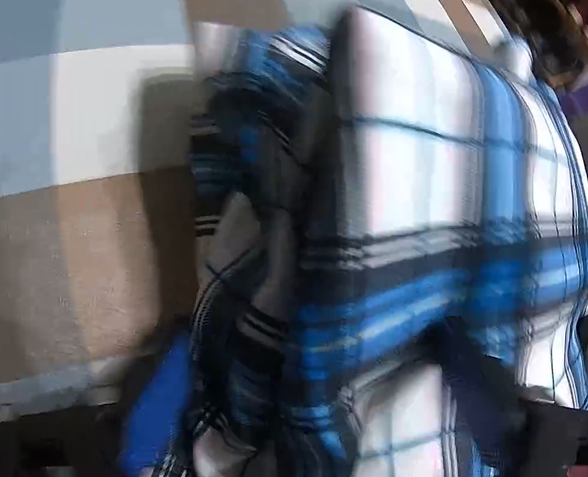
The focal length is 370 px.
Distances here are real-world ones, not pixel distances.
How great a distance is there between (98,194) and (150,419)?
3.05 inches

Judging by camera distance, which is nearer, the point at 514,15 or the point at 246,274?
the point at 246,274

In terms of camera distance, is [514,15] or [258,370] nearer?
[258,370]

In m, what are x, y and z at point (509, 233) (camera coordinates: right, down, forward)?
(0.074, -0.001, 0.111)

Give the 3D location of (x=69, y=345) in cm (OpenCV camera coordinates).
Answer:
(-7.0, 3.4, 9.7)

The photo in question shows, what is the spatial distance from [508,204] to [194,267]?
11.0cm

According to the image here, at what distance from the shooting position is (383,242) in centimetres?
8.6

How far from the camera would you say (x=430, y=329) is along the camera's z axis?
101mm

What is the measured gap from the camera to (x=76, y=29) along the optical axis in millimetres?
123

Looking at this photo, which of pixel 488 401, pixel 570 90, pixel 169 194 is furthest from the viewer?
pixel 570 90

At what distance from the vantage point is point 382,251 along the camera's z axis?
0.09 metres

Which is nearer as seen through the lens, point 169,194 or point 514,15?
point 169,194

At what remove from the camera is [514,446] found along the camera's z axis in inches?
2.31

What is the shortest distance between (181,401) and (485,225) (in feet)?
0.34

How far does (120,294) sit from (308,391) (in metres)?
0.07

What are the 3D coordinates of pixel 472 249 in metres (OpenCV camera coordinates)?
(0.055, 0.004, 0.105)

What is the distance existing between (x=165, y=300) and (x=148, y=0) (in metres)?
0.14

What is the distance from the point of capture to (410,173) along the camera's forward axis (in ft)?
0.30

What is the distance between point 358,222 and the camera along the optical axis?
3.27 inches

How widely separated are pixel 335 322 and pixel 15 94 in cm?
14.2

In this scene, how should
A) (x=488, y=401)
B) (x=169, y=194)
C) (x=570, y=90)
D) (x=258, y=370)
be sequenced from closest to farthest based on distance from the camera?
(x=488, y=401), (x=258, y=370), (x=169, y=194), (x=570, y=90)

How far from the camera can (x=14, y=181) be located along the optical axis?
0.328 ft

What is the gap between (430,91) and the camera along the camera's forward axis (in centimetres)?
9.3
